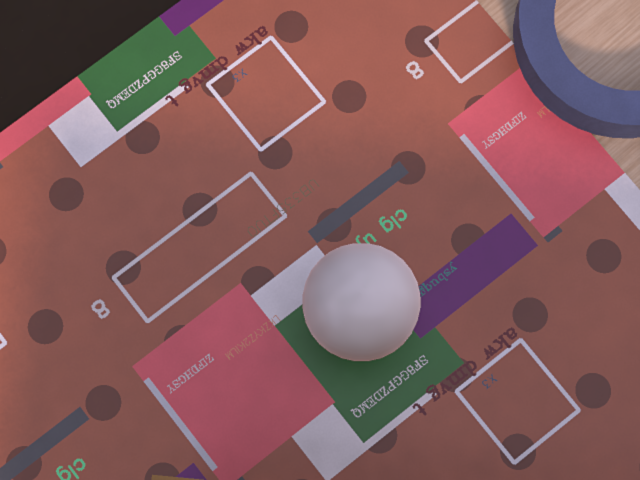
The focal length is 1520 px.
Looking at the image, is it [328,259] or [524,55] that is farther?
[524,55]

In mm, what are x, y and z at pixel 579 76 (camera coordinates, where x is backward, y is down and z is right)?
(-757, -82, 130)

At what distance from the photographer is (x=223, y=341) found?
2.469 ft

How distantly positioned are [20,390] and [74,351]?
0.106 feet

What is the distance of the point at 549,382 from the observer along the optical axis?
0.75m

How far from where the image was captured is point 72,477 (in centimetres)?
73.8

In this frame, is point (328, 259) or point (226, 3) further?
point (226, 3)

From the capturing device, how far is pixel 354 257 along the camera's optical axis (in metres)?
0.71

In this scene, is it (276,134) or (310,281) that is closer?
(310,281)

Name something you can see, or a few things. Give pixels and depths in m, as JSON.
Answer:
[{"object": "ball", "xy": [361, 302], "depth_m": 0.700}]

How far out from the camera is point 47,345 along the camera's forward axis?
0.75m

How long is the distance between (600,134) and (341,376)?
0.595 feet

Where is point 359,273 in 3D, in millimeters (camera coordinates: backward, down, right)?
(-703, 16, 18)

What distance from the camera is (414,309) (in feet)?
2.35

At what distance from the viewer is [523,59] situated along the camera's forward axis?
770 mm

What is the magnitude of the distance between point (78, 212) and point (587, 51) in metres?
0.28

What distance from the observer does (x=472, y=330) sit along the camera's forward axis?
75.4 centimetres

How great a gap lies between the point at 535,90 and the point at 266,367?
0.646ft
